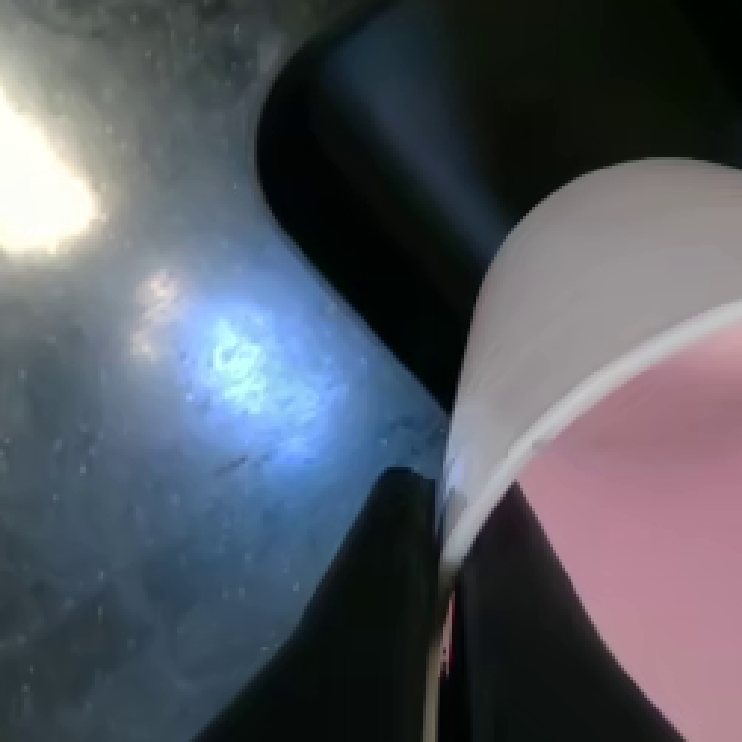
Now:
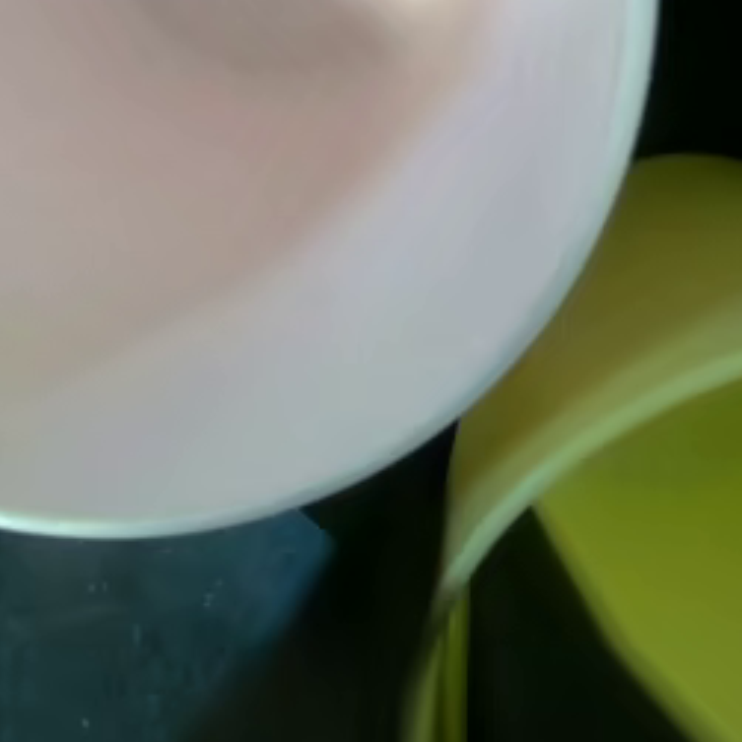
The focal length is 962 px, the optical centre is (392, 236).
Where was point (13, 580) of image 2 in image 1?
[201, 655]
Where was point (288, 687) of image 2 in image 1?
on the gripper
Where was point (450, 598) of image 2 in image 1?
on the gripper
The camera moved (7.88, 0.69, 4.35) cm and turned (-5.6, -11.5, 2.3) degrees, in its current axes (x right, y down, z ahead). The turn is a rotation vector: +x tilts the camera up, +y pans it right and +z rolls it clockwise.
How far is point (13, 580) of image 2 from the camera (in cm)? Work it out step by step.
Match in image 1: (201, 655)
Lens distortion: small
With the camera's turn undone = (201, 655) rotated by (5.6, 11.5, -2.3) degrees = (414, 544)
Disparity in x = 414 - 13 = 401 px
Pixels from centre = 414 - 392 = 22 px
Depth = (focal length * move right - pixels from centre * move ahead) / disparity = (962 * 7.88 - 22 * 4.35) / 401 = (7580.56 - 95.7) / 401 = 7484.86 / 401 = 18.7 cm
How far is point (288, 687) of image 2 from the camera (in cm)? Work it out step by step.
Match in image 1: it moves with the camera, so can't triangulate
Depth ≈ 6.6 cm
